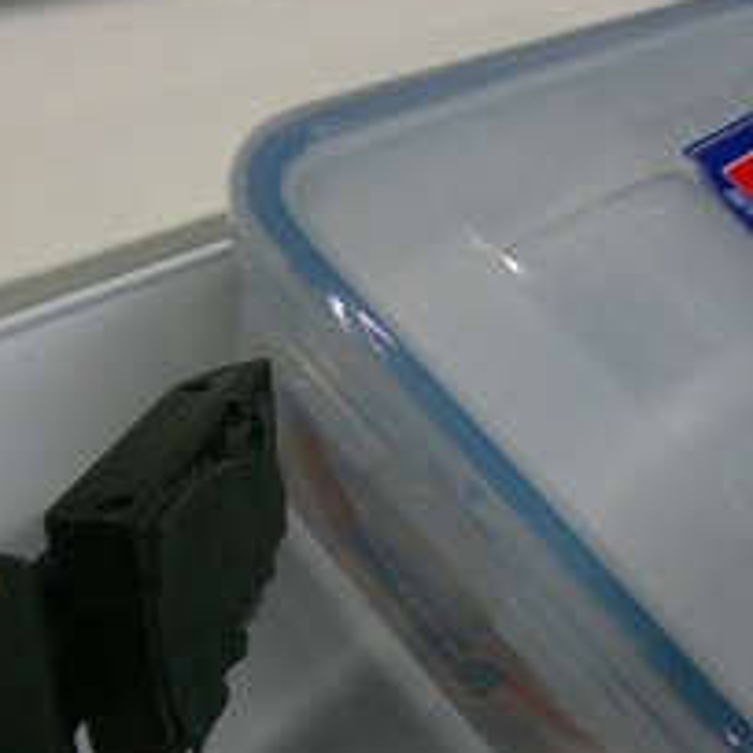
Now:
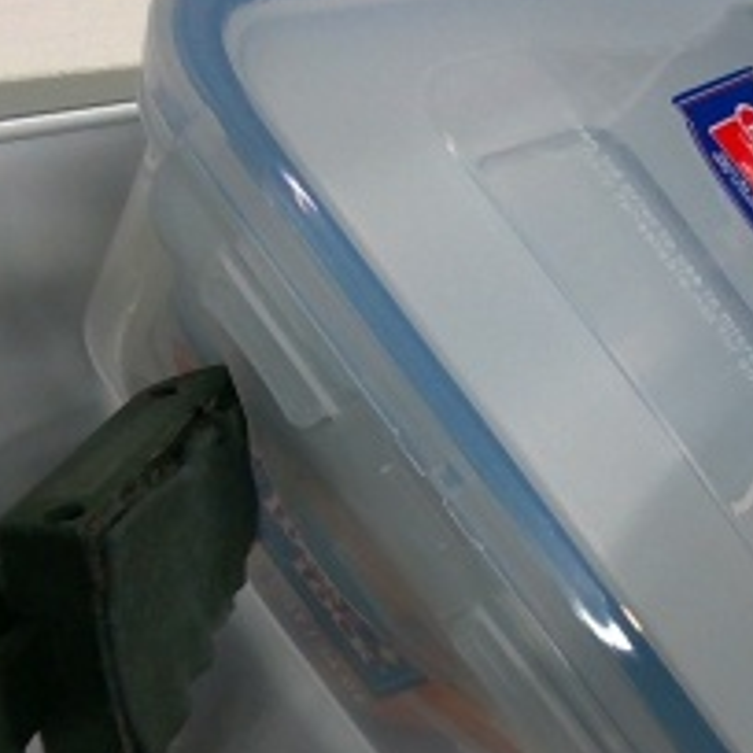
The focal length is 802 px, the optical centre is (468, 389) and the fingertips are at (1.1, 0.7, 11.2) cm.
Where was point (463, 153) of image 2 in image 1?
[490, 244]
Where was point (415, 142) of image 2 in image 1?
[446, 242]
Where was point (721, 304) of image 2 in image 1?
[732, 325]
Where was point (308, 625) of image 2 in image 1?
[417, 639]
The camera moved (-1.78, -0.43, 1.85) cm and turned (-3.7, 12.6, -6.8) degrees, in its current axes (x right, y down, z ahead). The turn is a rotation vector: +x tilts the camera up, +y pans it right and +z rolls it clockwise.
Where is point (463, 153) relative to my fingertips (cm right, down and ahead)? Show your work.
In image 1: (490, 244)
Lens distortion: small
Without the rotation = (490, 244) rotated by (3.7, -12.6, 6.8) degrees = (332, 180)
Disparity in x = 332 - 463 = -131 px
Pixels from centre = 332 - 468 = -136 px
Depth = (focal length · move right - pixels from centre · move ahead) / disparity = (802 · (-1.78) - (-136) · 1.85) / (-131) = (-1427.56 - (-251.6)) / (-131) = -1175.96 / (-131) = 9.0 cm
Right of the camera = (x - centre x) · depth / focal length = (463 - 468) · 9.0 / 802 = -0.1 cm
Down from the camera = (y - centre y) · depth / focal length = (153 - 389) · 9.0 / 802 = -2.6 cm
From the fingertips = (right, down, depth) - fingertips = (-0.1, -2.6, 9.0) - (1.1, 0.7, 11.2) = (-1.2, -3.3, -2.2) cm
Between the fingers? no
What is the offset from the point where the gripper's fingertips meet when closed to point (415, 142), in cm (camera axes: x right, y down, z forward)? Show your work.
In image 1: (446, 242)
Lens distortion: small
Without the rotation = (446, 242) rotated by (3.7, -12.6, 6.8) degrees = (286, 170)
Disparity in x = 286 - 415 = -129 px
Pixels from centre = 286 - 468 = -182 px
Depth = (focal length · move right - pixels from centre · move ahead) / disparity = (802 · (-1.78) - (-182) · 1.85) / (-129) = (-1427.56 - (-336.7)) / (-129) = -1090.86 / (-129) = 8.5 cm
Right of the camera = (x - centre x) · depth / focal length = (415 - 468) · 8.5 / 802 = -0.6 cm
Down from the camera = (y - centre y) · depth / focal length = (142 - 389) · 8.5 / 802 = -2.6 cm
From the fingertips = (right, down, depth) - fingertips = (-0.6, -2.6, 8.5) - (1.1, 0.7, 11.2) = (-1.7, -3.3, -2.7) cm
Between the fingers? no
